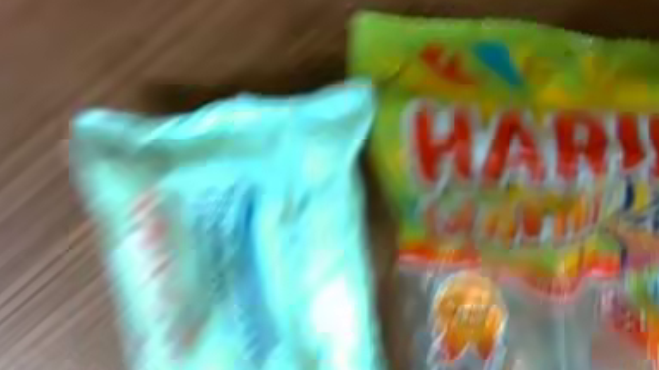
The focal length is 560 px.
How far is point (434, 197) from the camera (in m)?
0.178
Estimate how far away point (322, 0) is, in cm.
18.6
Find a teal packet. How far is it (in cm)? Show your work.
Pixel: (221, 186)
Opposite edges: (121, 313), (372, 284)
Size in pixels = √((372 − 121)² + (313 − 284)²) = 253 px
Real size ≈ 7.1 cm
Depth = focal length × real size ÷ size in pixels = 560 × 7.1 ÷ 253 = 15.7 cm
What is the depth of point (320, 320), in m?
0.167
